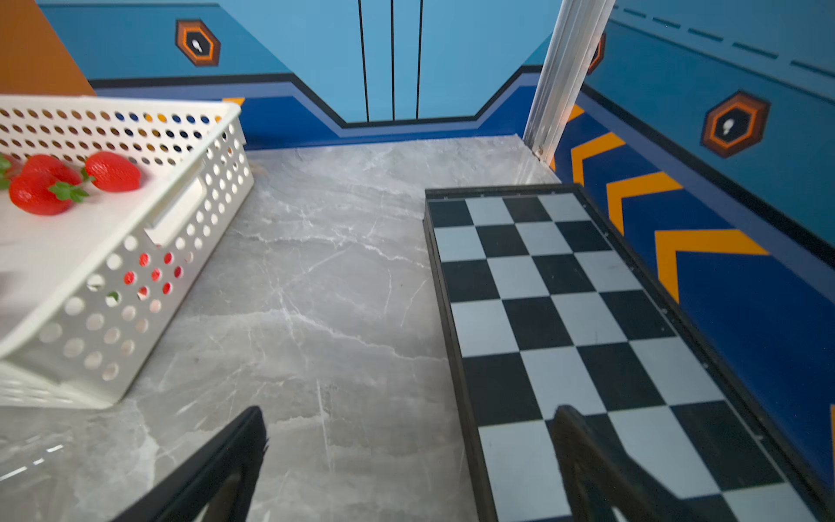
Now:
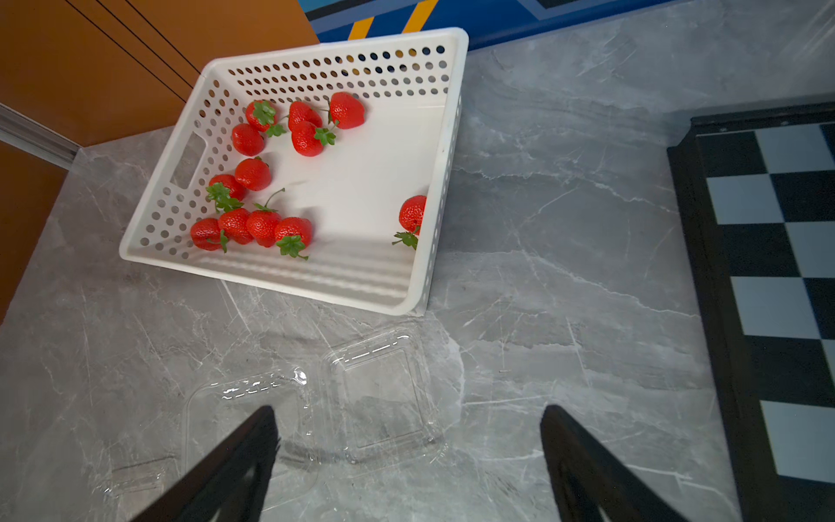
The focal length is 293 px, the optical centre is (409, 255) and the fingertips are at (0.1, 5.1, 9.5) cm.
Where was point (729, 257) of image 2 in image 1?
[448, 287]
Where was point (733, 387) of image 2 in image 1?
[468, 428]
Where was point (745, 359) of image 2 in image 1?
[465, 389]
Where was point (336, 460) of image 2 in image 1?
out of view
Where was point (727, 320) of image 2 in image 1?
[456, 351]
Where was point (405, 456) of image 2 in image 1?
out of view
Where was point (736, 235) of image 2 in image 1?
[454, 270]
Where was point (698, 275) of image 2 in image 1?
[443, 318]
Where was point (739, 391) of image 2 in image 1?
[471, 429]
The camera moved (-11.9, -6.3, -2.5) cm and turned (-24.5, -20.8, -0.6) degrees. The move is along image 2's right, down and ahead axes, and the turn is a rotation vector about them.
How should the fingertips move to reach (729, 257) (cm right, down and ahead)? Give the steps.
In image 1: (448, 287)
Lens distortion: small
Corrected for the turn = (448, 287) rotated by (24.5, 20.8, 0.6) degrees = (575, 154)
Shift in x = 575 - 729 = -154 px
Pixels from centre = 575 - 409 = 166 px
Depth = (focal length * move right - pixels from centre * move ahead) / shift = (293 * (-11.9) - 166 * (-2.5)) / (-154) = (-3486.7 - (-415)) / (-154) = -3071.7 / (-154) = 19.9 cm
Right of the camera = (x - centre x) * depth / focal length = (729 - 409) * 19.9 / 293 = 21.7 cm
Down from the camera = (y - centre y) * depth / focal length = (257 - 255) * 19.9 / 293 = 0.1 cm
From the fingertips = (right, down, depth) - fingertips = (21.7, 0.1, 19.9) - (0.1, 5.1, 9.5) = (21.6, -5.0, 10.4) cm
Between the fingers? no
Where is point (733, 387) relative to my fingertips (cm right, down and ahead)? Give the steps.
In image 1: (468, 428)
Lens distortion: small
Corrected for the turn = (468, 428) rotated by (24.5, 20.8, 0.6) degrees = (574, 299)
Shift in x = 574 - 733 = -159 px
Pixels from centre = 574 - 409 = 165 px
Depth = (focal length * move right - pixels from centre * move ahead) / shift = (293 * (-11.9) - 165 * (-2.5)) / (-159) = (-3486.7 - (-412.5)) / (-159) = -3074.2 / (-159) = 19.3 cm
Right of the camera: about 21.4 cm
Down from the camera: about 8.2 cm
From the fingertips = (right, down, depth) - fingertips = (21.4, 8.2, 19.3) - (0.1, 5.1, 9.5) = (21.3, 3.1, 9.8) cm
Between the fingers? no
